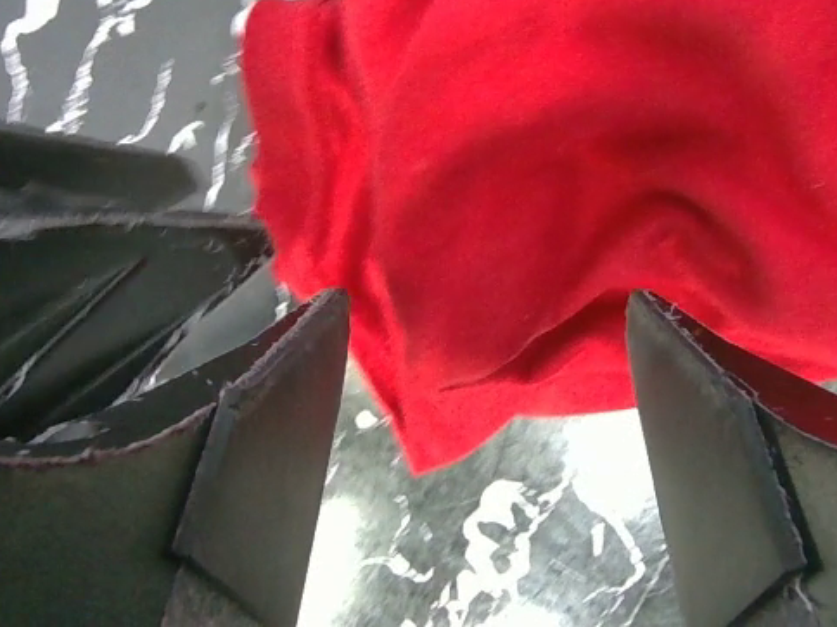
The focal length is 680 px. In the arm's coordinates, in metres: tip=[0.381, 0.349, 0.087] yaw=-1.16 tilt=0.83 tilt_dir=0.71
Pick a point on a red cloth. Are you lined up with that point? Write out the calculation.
Red cloth: pixel (702, 52)
Where the gripper would land, going straight down: (484, 307)
Offset right in the image ≈ 0.045 m
Offset up in the image ≈ 0.053 m
Image right, in the arm's axes = (cos(yaw), sin(yaw)) = (cos(-1.16), sin(-1.16)) = (0.399, -0.917)
Image up, in the arm's axes = (-sin(yaw), cos(yaw)) = (0.917, 0.399)
Move = offset right × image right + offset up × image up = 0.045 × (0.399, -0.917) + 0.053 × (0.917, 0.399) = (0.067, -0.020) m
Target = tip + move = (0.381, 0.349) + (0.067, -0.020) = (0.448, 0.329) m
Distance to move = √(0.067² + (-0.020)²) = 0.070 m
Lined up (within 0.02 m)? 0.070 ≥ 0.02, so no
